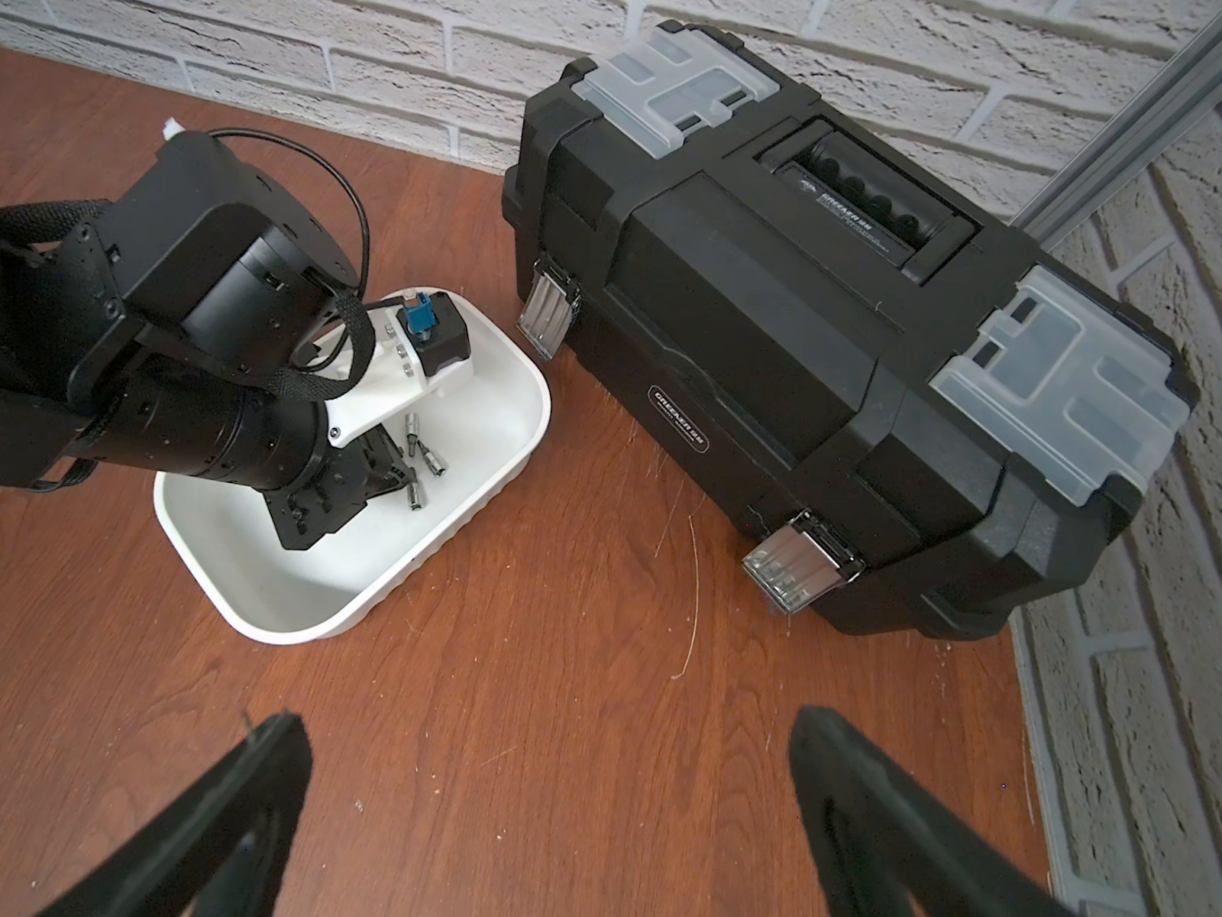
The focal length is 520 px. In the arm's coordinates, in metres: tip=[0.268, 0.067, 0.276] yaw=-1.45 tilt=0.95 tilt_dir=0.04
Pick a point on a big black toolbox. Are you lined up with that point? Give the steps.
Big black toolbox: at (922, 412)
Where the gripper would land if lowered vertically: (511, 743)
Offset right in the image ≈ 0.188 m
Offset up in the image ≈ 0.134 m
Image right, in the arm's axes = (cos(yaw), sin(yaw)) = (cos(-1.45), sin(-1.45)) = (0.121, -0.993)
Image up, in the arm's axes = (-sin(yaw), cos(yaw)) = (0.993, 0.121)
Move = offset right × image right + offset up × image up = 0.188 × (0.121, -0.993) + 0.134 × (0.993, 0.121) = (0.156, -0.170) m
Goal = tip + move = (0.268, 0.067) + (0.156, -0.170) = (0.424, -0.103) m
Distance to move = √(0.156² + (-0.170)²) = 0.231 m
Lined up (within 0.02 m)? 0.231 ≥ 0.02, so no
